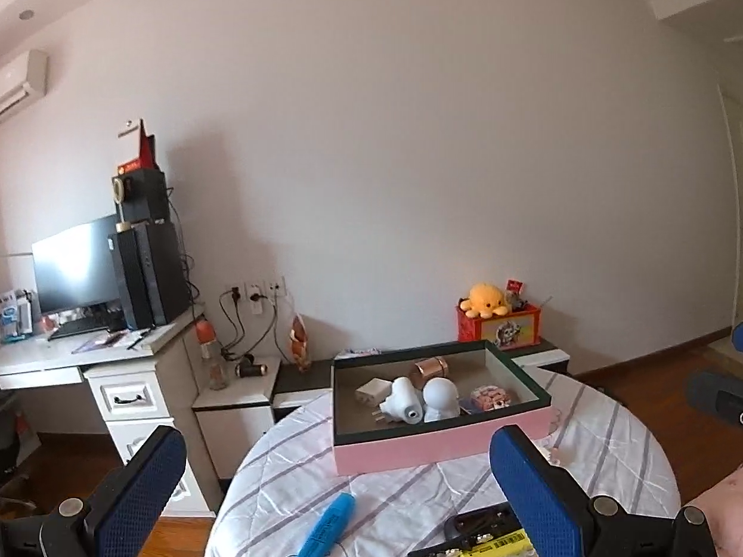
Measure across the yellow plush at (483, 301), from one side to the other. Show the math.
Actual size ≈ 14.3 cm
Edges: (480, 283), (486, 319)
Apparent size = sqrt((486 - 480)^2 + (319 - 283)^2) = 36 px
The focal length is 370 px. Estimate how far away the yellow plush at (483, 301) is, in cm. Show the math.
Distance from the camera = focal length * actual size / apparent size = 370 * 14.3 / 36 = 147.0 cm
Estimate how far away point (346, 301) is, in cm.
154.8
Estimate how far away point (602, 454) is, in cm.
33.6
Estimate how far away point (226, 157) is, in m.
1.378
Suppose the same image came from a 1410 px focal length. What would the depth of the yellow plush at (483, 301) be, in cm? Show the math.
Distance from the camera = focal length * actual size / apparent size = 1410 * 14.3 / 36 = 560.1 cm
